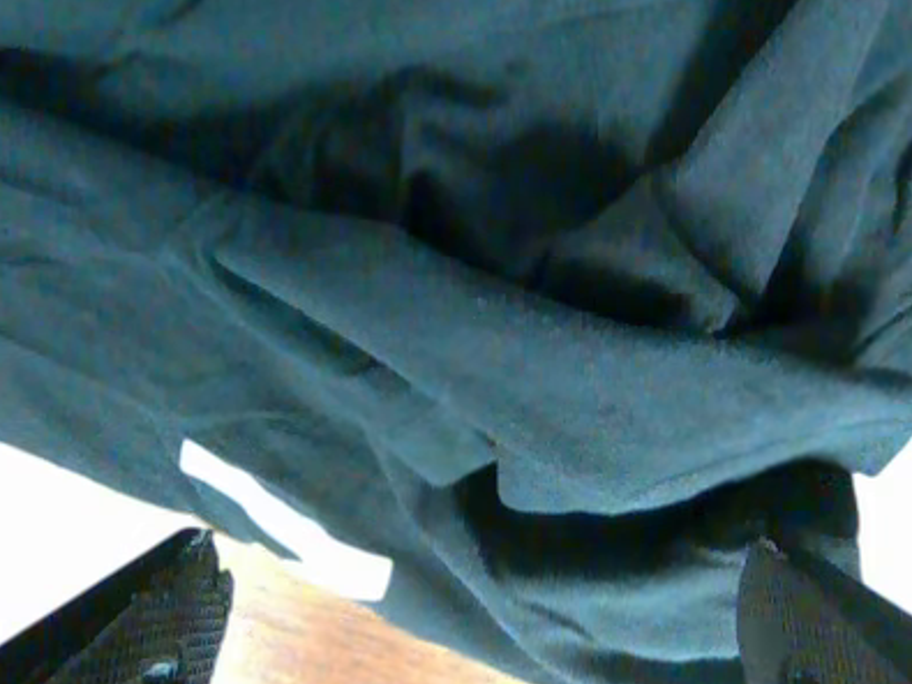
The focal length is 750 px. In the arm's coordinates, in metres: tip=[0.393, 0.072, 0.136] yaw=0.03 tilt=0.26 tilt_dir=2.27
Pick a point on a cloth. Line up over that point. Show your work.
Cloth: pixel (511, 345)
Spot straight below the gripper: (539, 372)
Offset right in the image ~ -0.007 m
Offset up in the image ~ 0.005 m
Image right, in the arm's axes = (cos(yaw), sin(yaw)) = (cos(0.03), sin(0.03)) = (1.000, 0.030)
Image up, in the arm's axes = (-sin(yaw), cos(yaw)) = (-0.030, 1.000)
Move = offset right * image right + offset up * image up = -0.007 * (1.000, 0.030) + 0.005 * (-0.030, 1.000) = (-0.007, 0.005) m
New position = tip + move = (0.393, 0.072) + (-0.007, 0.005) = (0.386, 0.077) m
Distance to move = sqrt((-0.007)**2 + 0.005**2) = 0.009 m
Lined up already (within 0.02 m)? 0.009 < 0.02, so yes
